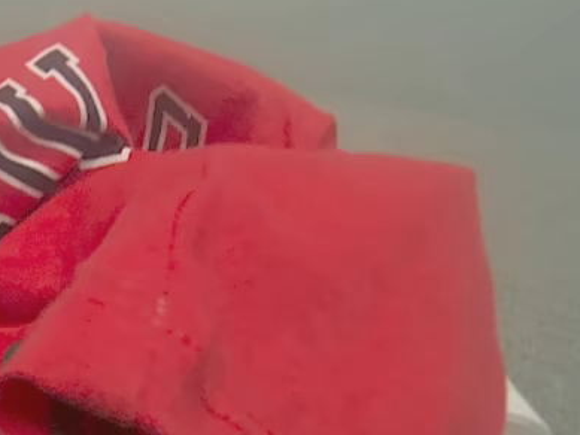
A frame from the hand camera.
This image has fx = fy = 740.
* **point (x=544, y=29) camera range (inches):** 26
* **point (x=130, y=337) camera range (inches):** 3
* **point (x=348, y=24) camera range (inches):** 27
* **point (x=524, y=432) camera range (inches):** 9
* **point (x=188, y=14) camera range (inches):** 28
